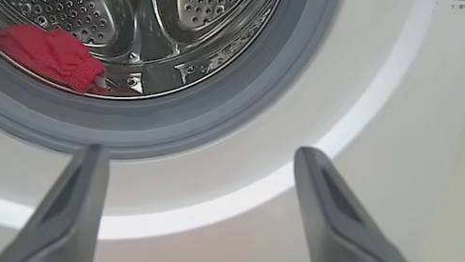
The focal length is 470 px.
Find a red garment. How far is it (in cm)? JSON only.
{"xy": [51, 51], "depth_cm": 41.2}
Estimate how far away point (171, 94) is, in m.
0.406
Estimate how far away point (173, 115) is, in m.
0.382
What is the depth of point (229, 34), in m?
0.422
